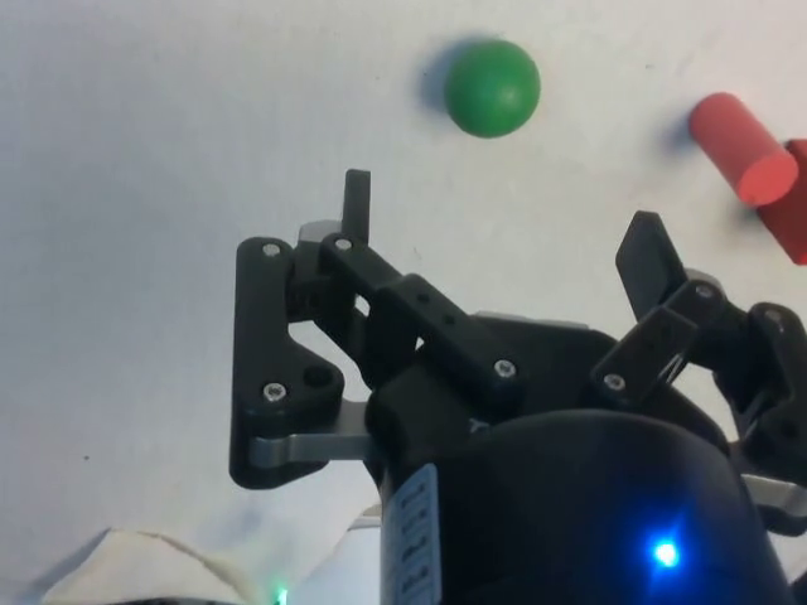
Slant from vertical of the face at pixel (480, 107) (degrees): 67
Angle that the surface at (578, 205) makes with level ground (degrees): 0
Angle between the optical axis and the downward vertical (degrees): 42
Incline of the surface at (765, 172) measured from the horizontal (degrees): 4
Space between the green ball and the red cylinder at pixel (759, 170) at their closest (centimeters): 9.6
